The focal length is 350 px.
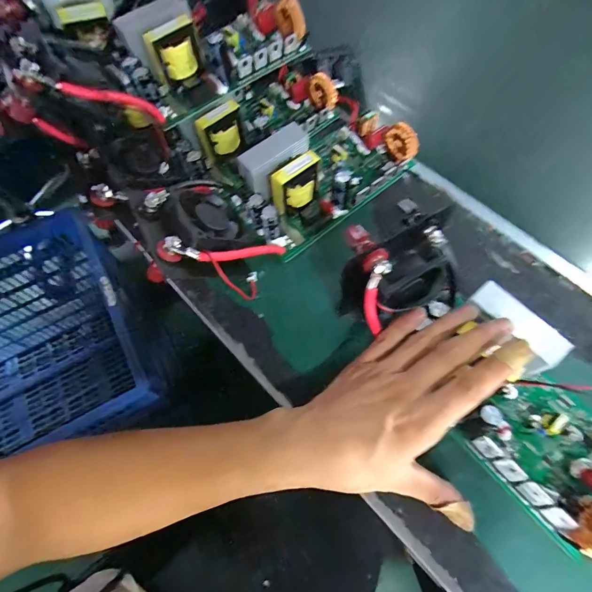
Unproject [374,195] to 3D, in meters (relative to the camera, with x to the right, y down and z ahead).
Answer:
(0.082, -0.105, 0.366)

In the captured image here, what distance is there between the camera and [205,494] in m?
0.247

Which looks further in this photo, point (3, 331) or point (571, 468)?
point (3, 331)

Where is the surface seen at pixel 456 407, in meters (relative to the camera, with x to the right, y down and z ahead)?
(0.101, 0.070, 0.220)

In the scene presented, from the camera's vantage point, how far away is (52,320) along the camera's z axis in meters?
1.026

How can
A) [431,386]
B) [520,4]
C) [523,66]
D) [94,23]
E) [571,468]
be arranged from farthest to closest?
[523,66]
[520,4]
[94,23]
[571,468]
[431,386]

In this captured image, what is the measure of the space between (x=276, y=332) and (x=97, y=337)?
968mm

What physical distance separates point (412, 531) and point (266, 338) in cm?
18.4

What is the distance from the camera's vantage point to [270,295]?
1.091ft

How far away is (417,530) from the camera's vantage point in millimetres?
250

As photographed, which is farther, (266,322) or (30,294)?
(30,294)

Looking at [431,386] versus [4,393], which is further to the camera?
[4,393]

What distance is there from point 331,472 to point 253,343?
0.129 meters

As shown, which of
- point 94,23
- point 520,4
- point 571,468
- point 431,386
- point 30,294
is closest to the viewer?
point 431,386

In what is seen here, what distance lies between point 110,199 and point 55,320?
2.980 feet

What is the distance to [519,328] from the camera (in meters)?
0.250

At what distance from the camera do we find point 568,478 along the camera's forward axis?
0.255m

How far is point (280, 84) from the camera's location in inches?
16.33

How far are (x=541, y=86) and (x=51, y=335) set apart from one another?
1.408 metres

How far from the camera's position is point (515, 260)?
13.24 inches

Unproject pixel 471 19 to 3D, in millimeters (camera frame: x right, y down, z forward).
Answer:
(327, -517, 654)

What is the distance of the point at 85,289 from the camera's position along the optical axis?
997 millimetres

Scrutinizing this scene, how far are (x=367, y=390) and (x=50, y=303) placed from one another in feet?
3.426
